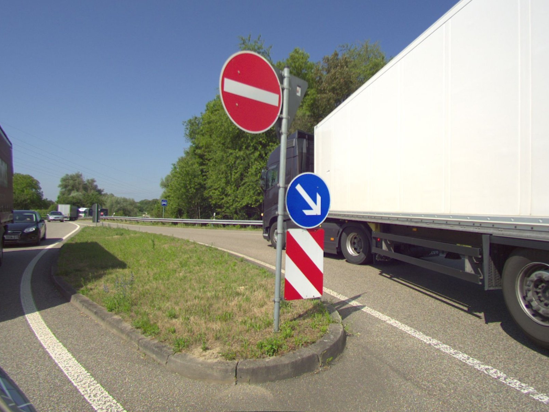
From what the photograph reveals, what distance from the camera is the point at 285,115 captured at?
3694mm

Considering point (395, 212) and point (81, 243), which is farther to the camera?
point (81, 243)

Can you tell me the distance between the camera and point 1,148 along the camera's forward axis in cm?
902

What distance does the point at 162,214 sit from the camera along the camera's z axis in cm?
4662

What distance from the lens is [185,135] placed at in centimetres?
5983

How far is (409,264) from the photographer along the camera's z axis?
266 inches

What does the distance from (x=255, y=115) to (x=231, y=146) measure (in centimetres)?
3503

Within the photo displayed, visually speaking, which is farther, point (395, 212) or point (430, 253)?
point (430, 253)

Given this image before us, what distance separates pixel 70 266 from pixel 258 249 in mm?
6174

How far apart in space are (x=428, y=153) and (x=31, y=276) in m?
8.40

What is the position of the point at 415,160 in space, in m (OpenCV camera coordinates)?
(2.30, -0.72, 5.62)

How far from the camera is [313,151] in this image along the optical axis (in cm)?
1089

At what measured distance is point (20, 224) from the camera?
546 inches

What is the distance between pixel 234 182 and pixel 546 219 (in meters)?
31.8

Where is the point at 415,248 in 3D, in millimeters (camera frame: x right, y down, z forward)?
(2464, 720, 6055)

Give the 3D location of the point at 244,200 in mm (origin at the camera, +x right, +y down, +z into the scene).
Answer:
(-2836, -513, 32540)

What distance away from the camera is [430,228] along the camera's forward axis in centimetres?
594

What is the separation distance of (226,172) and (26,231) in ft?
69.8

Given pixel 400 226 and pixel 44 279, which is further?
pixel 44 279

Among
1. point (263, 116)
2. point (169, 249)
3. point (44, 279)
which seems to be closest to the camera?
point (263, 116)

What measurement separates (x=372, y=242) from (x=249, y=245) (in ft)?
20.0

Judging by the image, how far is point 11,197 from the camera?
36.0 feet

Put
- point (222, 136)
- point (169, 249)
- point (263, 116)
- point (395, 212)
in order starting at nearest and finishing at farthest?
point (263, 116) → point (395, 212) → point (169, 249) → point (222, 136)
